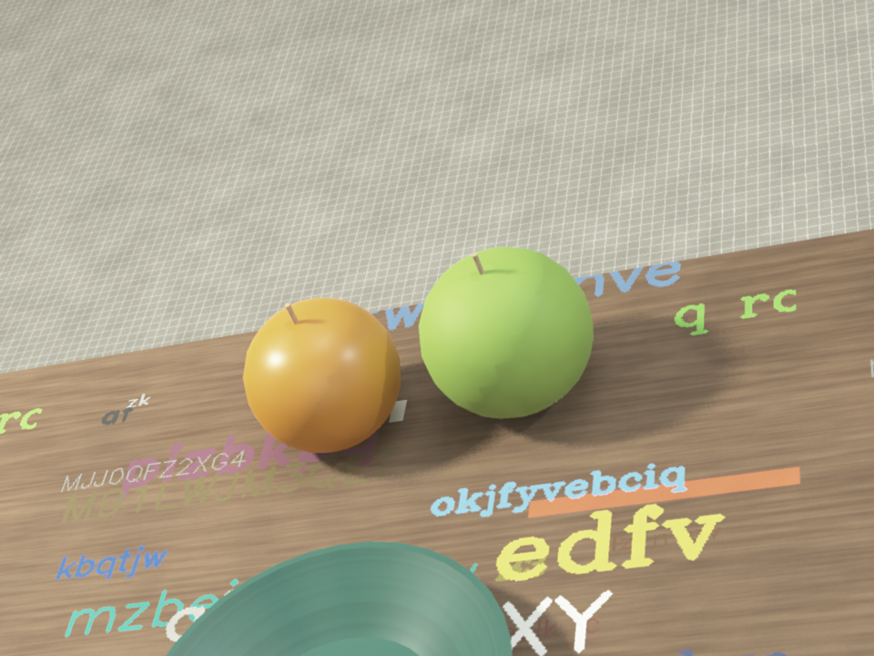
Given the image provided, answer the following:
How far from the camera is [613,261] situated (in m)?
1.913

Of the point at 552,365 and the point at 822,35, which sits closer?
the point at 552,365

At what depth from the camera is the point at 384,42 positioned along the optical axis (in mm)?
2406

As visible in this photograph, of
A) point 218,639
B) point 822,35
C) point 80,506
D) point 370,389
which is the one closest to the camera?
point 218,639

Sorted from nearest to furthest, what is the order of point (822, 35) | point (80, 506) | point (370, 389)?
point (370, 389), point (80, 506), point (822, 35)

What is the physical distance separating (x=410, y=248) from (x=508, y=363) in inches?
52.23

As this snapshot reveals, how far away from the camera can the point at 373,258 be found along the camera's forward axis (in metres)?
2.056

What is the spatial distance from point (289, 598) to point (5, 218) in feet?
5.802

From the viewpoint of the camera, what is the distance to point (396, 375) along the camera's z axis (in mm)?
772

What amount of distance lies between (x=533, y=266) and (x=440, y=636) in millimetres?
157

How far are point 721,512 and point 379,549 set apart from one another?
13.2 centimetres

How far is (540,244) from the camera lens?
6.481 feet

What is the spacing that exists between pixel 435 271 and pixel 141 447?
1.177 metres

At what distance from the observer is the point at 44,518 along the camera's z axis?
82.2cm

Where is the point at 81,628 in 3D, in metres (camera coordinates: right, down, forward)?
(-0.148, 0.125, 0.761)

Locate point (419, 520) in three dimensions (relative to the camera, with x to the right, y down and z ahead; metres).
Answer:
(-0.007, 0.078, 0.743)

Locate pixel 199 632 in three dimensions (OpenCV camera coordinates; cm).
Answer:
(-9.2, 11.8, 70.7)

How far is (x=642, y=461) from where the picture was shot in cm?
72.7

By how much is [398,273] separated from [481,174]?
17.5 centimetres

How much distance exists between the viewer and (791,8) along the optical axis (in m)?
2.155

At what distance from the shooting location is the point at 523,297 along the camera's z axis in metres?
0.729

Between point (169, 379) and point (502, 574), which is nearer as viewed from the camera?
point (502, 574)

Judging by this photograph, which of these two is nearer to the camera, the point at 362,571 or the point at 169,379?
the point at 362,571
